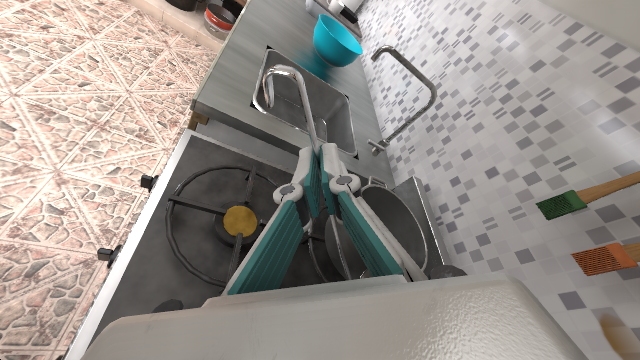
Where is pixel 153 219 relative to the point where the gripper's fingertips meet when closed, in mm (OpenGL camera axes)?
(-298, -79, -244)

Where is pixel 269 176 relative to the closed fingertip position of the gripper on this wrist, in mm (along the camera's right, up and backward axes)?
(-136, 1, -451)

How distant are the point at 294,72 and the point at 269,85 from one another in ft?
0.066

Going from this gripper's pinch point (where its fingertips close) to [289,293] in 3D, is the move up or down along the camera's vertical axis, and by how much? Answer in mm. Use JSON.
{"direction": "down", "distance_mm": 38}

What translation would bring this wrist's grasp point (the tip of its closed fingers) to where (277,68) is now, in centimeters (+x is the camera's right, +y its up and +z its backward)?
(-2.4, 5.4, 4.1)

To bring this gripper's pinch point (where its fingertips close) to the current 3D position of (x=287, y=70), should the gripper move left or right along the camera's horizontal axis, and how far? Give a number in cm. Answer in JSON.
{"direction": "left", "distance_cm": 1.9}

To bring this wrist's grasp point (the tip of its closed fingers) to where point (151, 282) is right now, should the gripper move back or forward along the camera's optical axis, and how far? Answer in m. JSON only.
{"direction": "forward", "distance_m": 0.197}

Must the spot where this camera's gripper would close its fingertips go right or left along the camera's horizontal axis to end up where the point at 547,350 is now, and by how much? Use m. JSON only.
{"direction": "right", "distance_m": 0.034}

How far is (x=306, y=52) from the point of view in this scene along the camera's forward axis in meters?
1.064

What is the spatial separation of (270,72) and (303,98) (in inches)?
0.90

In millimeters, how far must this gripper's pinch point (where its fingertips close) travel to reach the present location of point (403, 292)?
129

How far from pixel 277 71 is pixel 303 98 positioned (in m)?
0.020

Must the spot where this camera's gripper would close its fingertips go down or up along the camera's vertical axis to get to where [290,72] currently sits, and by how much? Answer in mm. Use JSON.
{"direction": "up", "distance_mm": 52}

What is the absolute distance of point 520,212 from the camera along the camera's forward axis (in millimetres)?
525

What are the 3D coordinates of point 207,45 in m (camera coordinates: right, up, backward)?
(-1.037, 1.240, -2.145)

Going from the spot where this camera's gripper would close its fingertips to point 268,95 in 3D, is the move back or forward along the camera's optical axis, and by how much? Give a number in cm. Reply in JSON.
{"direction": "back", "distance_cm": 3.1}

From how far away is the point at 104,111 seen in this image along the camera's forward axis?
132.4cm

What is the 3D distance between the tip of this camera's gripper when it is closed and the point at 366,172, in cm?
65.3

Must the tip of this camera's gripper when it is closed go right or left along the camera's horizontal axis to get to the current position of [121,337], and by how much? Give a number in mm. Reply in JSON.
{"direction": "left", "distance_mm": 45}

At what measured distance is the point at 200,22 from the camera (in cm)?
214.0
